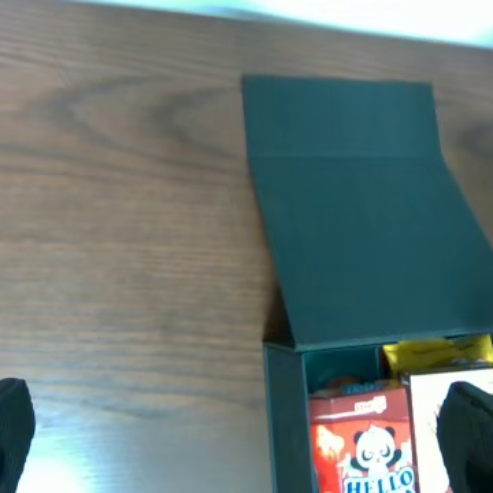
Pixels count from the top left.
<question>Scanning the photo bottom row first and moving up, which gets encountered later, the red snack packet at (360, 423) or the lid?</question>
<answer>the lid</answer>
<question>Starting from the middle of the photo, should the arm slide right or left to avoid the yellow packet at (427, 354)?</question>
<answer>left</answer>
